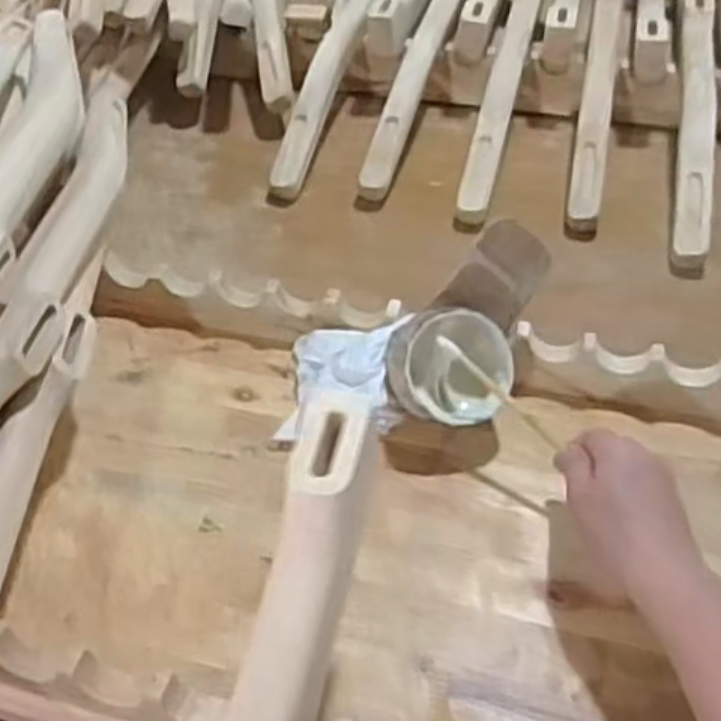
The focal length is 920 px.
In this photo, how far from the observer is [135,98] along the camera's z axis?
3.519 ft

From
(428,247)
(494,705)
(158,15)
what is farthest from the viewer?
(158,15)

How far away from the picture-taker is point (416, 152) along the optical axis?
3.319 feet

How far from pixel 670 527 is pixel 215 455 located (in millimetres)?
312

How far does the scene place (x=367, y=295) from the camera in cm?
86.2

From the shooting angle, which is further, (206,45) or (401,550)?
(206,45)

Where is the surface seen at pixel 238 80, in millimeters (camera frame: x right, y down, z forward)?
(-154, -351, 1118)

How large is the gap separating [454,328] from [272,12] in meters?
0.574

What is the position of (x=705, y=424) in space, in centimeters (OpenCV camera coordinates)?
(24.8, 4.4, 69.0)

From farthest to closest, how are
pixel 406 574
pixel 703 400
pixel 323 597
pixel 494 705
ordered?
pixel 703 400 → pixel 406 574 → pixel 494 705 → pixel 323 597

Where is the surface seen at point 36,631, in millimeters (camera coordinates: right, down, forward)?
(-194, 160, 562)

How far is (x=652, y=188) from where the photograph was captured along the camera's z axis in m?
0.976

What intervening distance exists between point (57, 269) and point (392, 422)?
26.8cm

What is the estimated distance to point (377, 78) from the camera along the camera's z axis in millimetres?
1090

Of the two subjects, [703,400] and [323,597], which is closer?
[323,597]

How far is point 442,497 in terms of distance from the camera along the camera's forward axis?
64.6 centimetres

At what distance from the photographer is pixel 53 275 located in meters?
0.647

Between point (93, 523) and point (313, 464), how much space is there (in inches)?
9.47

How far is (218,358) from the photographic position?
74.7 centimetres

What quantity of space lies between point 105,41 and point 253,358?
1.693 feet

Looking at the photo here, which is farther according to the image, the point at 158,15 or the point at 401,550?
the point at 158,15

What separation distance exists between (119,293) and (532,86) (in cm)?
58.3

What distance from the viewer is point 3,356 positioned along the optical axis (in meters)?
0.575
